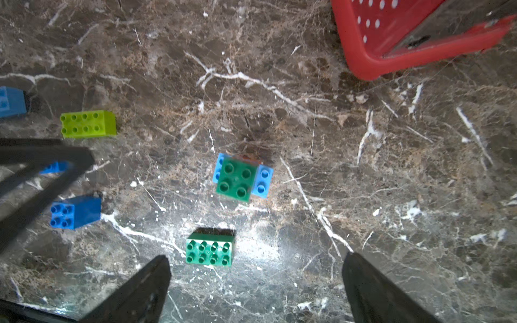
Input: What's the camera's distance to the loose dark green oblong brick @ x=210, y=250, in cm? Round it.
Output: 24 cm
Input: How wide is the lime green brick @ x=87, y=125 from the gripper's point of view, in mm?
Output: 34 mm
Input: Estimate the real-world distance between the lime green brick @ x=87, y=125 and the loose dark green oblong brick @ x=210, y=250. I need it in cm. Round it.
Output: 24 cm
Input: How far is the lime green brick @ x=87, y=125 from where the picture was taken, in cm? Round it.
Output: 25 cm
